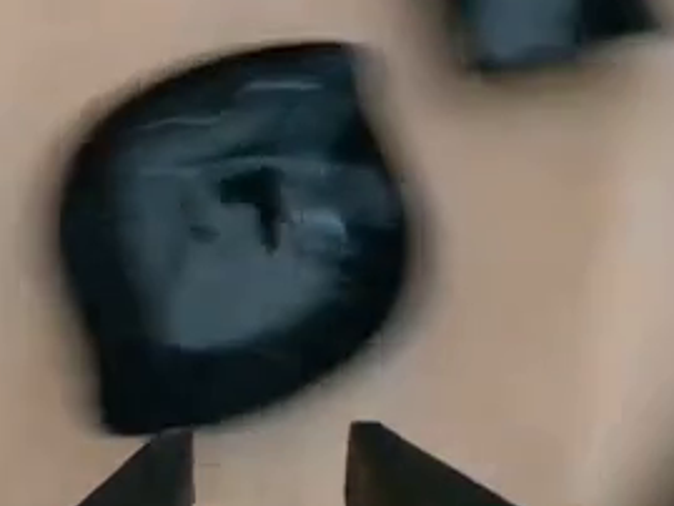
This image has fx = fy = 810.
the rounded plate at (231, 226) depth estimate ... 19.7 centimeters
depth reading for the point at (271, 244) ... 19.8 centimeters
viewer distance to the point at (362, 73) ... 22.4 centimeters
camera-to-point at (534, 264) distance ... 23.3 centimeters
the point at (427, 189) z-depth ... 23.2 centimeters
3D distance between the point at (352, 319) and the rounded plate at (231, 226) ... 3.7 centimeters
